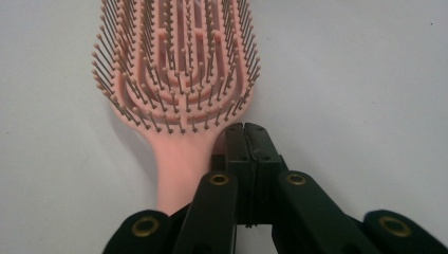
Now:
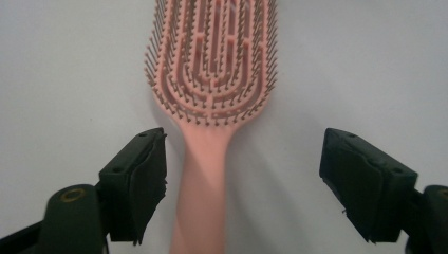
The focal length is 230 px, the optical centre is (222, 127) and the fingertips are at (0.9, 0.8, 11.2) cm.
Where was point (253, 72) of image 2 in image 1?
[210, 48]
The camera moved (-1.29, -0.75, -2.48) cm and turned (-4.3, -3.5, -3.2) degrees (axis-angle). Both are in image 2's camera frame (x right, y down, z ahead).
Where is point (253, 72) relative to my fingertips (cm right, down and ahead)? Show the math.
Match in image 1: (210, 48)
Lens distortion: small
Corrected for the turn = (210, 48) rotated by (4.3, 3.5, 3.2) degrees = (229, 28)
Parallax in y = 28 - 72 = -44 px
Pixels from centre = 28 - 127 = -99 px
Depth = (focal length · move down - pixels from centre · move ahead) / parallax = (230 · (-0.75) - (-99) · (-2.48)) / (-44) = (-172.5 - 245.52) / (-44) = -418.02 / (-44) = 9.5 cm
Right of the camera = (x - centre x) · depth / focal length = (253 - 222) · 9.5 / 230 = 1.3 cm
Down from the camera = (y - centre y) · depth / focal length = (72 - 127) · 9.5 / 230 = -2.3 cm
Offset = (right, down, depth) - fingertips = (1.3, -2.3, 9.5) - (0.9, 0.8, 11.2) = (0.4, -3.1, -1.7) cm
Between the fingers? no
